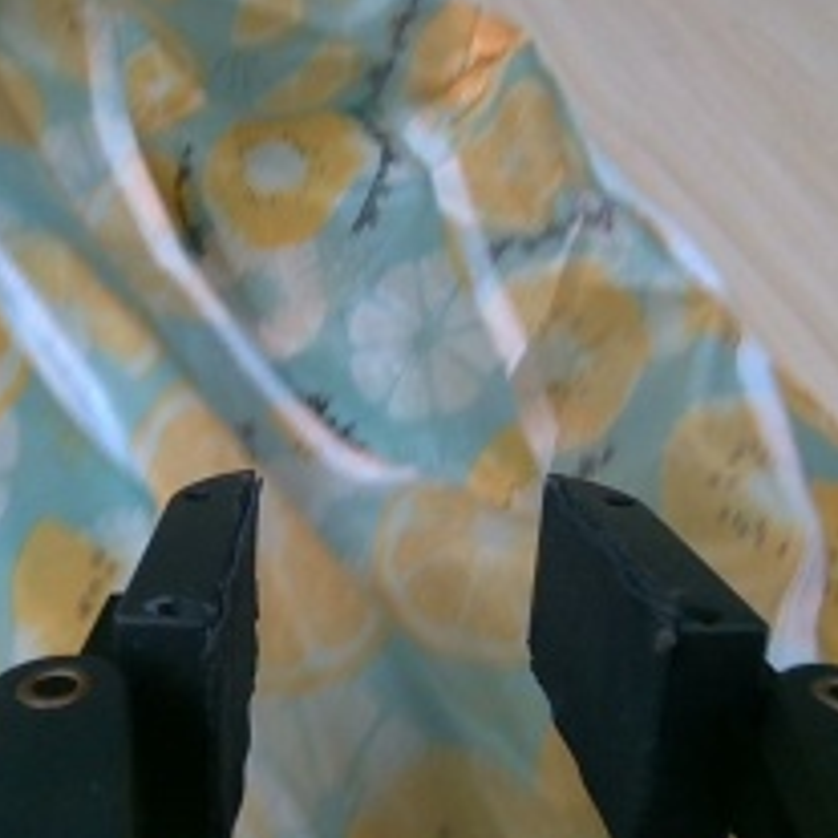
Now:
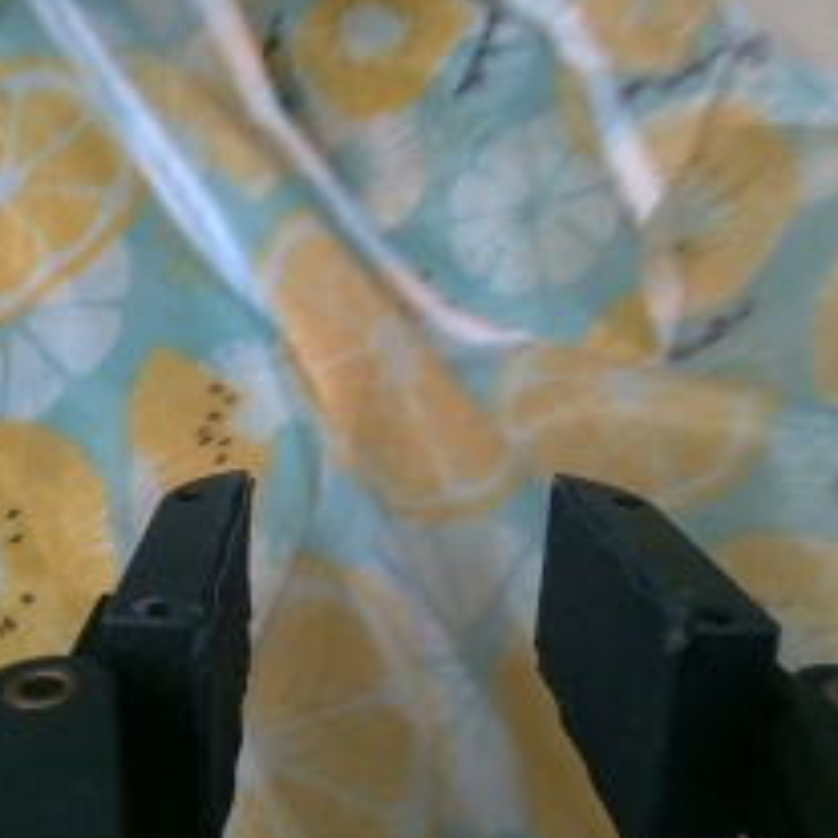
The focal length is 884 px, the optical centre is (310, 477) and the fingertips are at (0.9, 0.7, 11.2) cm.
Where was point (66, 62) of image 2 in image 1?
out of view
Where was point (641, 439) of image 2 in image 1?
[506, 586]
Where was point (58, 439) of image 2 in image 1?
out of view
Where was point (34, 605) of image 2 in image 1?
out of view
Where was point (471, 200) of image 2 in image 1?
[368, 330]
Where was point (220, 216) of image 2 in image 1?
[102, 392]
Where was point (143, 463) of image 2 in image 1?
[27, 634]
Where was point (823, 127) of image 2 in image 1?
[667, 291]
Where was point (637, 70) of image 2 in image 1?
[505, 229]
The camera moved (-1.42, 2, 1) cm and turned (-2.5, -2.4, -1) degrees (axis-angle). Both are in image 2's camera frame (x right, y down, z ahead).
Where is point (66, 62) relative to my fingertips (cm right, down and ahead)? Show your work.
In image 1: out of view, so can't triangulate
Estimated depth ≈ 15.0 cm
Right of the camera = (x - centre x) × depth / focal length = (66 - 310) × 15.0 / 884 = -4.1 cm
Down from the camera = (y - centre y) × depth / focal length = (62 - 477) × 15.0 / 884 = -7.0 cm
Offset = (right, down, depth) - fingertips = (-4.1, -7.0, 15.0) - (0.9, 0.7, 11.2) = (-5.0, -7.7, 3.8) cm
Between the fingers? no
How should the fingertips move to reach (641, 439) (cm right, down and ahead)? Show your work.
In image 1: (506, 586)
Lens distortion: small
Without the rotation = (506, 586) rotated by (2.5, 2.4, 1) degrees = (543, 552)
Parallax in y = 552 - 439 = 113 px
Pixels from centre = 552 - 477 = 75 px
Depth = (focal length × move down - pixels from centre × move ahead) / parallax = (884 × 2 - 75 × 1) / 113 = (1768 - 75) / 113 = 1693 / 113 = 15.0 cm
Right of the camera = (x - centre x) × depth / focal length = (641 - 310) × 15.0 / 884 = 5.6 cm
Down from the camera = (y - centre y) × depth / focal length = (439 - 477) × 15.0 / 884 = -0.6 cm
Offset = (right, down, depth) - fingertips = (5.6, -0.6, 15.0) - (0.9, 0.7, 11.2) = (4.7, -1.3, 3.8) cm
Between the fingers? no
